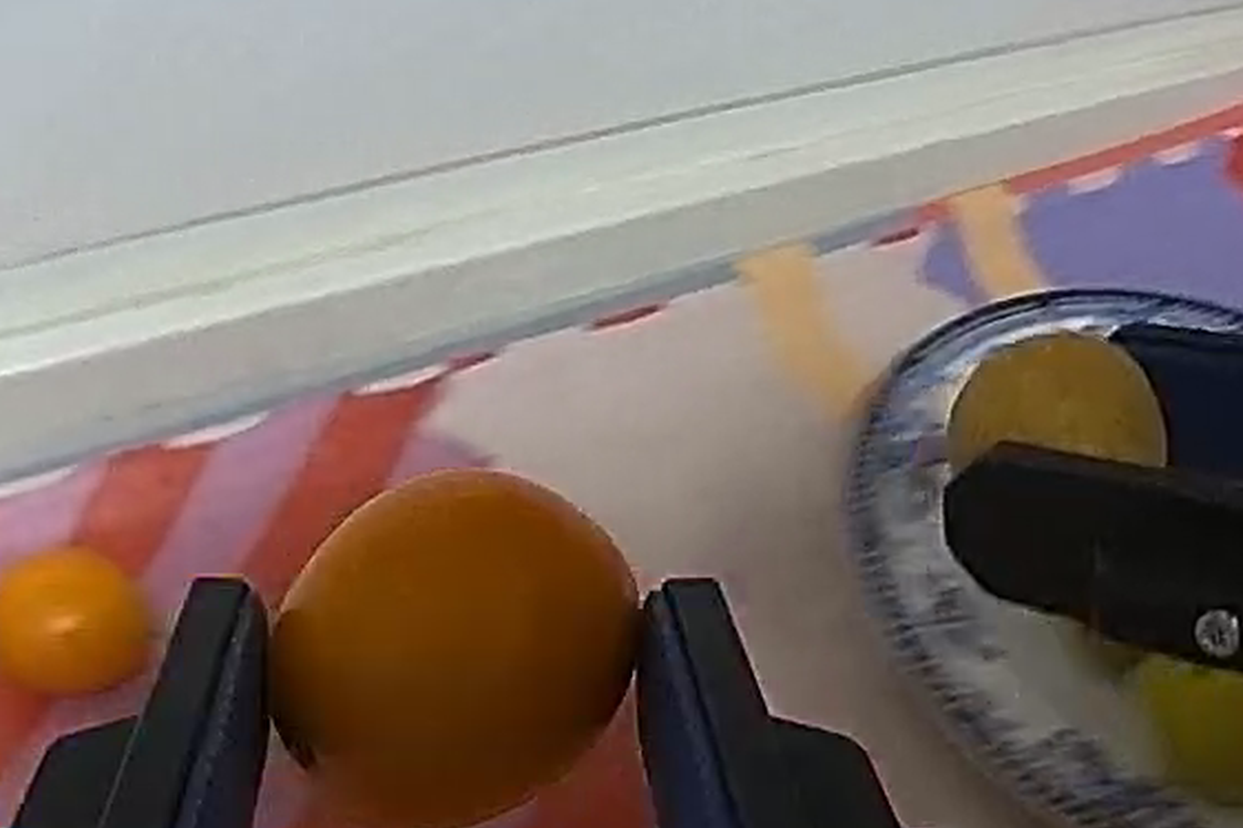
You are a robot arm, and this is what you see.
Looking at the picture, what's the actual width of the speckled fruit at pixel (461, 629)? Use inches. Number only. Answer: 1.2
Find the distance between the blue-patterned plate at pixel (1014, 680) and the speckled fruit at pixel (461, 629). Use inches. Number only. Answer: 8.8
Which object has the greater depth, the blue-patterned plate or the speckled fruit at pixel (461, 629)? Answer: blue-patterned plate
